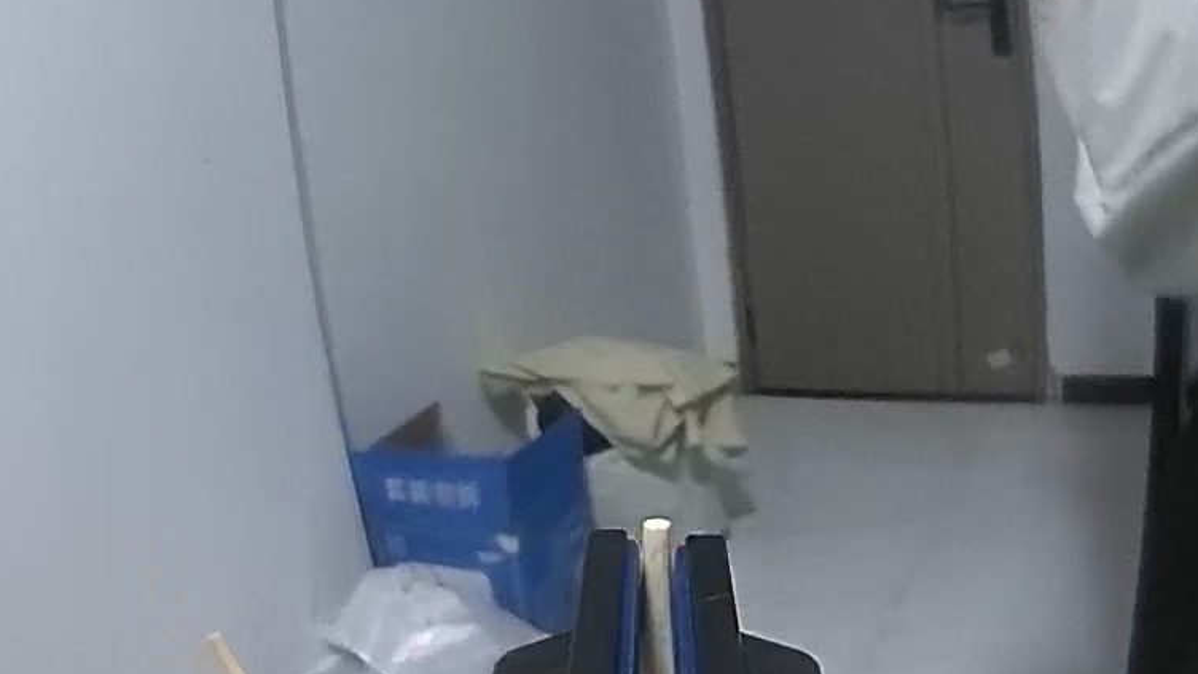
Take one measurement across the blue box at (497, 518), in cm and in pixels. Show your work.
Real size: about 36.6 cm
Edge pixels: (361, 509), (590, 525)
Size in the image = sqrt((590 - 361)^2 + (525 - 509)^2) = 230 px
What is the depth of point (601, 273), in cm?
221.5
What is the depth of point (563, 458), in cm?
152.0
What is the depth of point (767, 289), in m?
2.709
